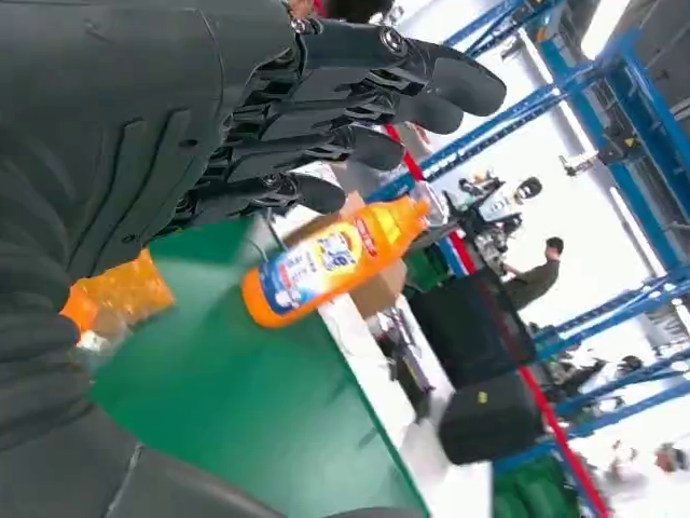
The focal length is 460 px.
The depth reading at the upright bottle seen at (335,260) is sixty centimetres.
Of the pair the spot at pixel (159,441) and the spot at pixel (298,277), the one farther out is the spot at pixel (298,277).
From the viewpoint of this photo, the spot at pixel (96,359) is forty-one centimetres away.
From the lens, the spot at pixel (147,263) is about fifty-one centimetres away.
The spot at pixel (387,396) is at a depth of eighty-one centimetres.
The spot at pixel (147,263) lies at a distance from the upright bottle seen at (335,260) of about twenty-two centimetres.
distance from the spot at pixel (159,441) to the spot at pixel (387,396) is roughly forty-six centimetres
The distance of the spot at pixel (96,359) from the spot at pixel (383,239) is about thirty-three centimetres.
